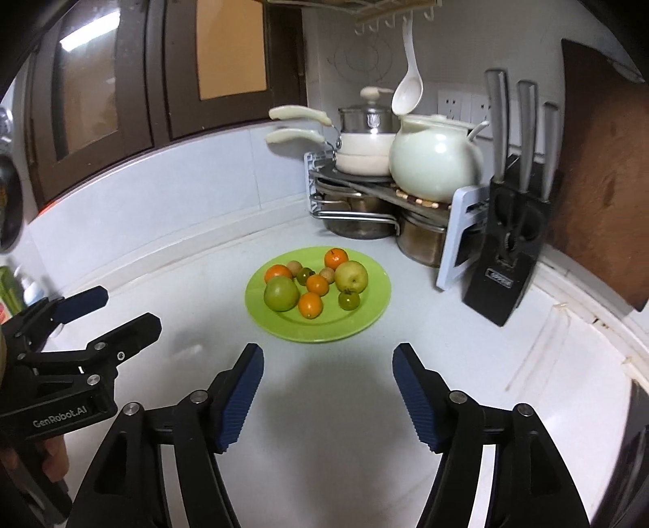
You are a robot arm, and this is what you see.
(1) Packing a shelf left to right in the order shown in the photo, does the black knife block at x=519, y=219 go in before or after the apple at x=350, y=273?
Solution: After
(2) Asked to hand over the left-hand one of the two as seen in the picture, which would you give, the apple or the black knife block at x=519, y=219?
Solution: The apple
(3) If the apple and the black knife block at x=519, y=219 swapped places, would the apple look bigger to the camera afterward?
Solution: Yes
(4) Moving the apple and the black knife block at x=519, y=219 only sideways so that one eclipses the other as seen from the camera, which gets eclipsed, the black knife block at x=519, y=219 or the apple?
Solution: The apple
